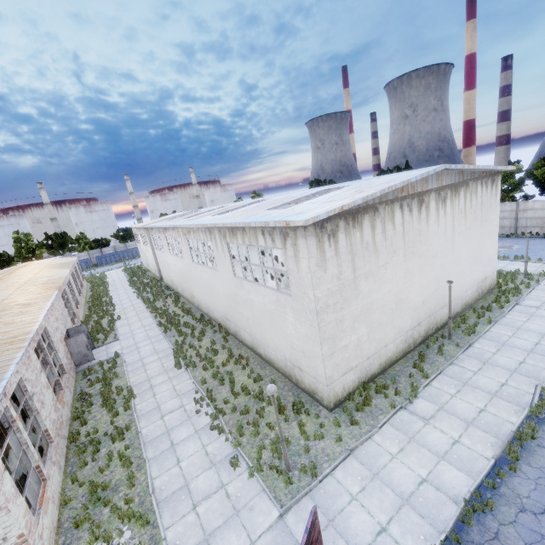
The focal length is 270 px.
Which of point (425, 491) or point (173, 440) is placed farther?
point (173, 440)

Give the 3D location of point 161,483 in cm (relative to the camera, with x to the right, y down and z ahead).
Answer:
(-396, 751, 971)

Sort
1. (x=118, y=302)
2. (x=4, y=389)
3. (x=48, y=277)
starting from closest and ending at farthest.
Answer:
(x=4, y=389)
(x=48, y=277)
(x=118, y=302)

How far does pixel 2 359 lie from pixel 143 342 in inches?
448

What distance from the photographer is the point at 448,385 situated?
11.7 m

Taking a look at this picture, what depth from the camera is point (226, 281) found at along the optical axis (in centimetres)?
1722

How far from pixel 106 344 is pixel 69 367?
4.65m

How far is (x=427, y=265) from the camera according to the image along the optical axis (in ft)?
46.0

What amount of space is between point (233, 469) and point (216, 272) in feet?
37.2

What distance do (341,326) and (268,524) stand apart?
665 cm

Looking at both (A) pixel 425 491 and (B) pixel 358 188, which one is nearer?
(A) pixel 425 491

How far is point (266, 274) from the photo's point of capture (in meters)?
31.6

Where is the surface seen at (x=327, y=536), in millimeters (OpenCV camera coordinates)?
(1490, 7171, 7391)

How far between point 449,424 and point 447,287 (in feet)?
26.5

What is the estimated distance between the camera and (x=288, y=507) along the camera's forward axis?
815cm

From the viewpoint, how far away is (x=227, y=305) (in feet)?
60.0

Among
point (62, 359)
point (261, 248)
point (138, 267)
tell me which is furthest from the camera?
point (138, 267)

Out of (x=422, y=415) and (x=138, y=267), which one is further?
(x=138, y=267)

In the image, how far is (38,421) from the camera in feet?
34.9

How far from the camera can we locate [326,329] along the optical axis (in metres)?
10.6

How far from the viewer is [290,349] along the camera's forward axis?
12.7 meters

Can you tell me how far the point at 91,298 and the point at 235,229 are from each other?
32.5 m

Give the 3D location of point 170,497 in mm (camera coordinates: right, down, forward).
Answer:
(-3419, 7568, 9156)
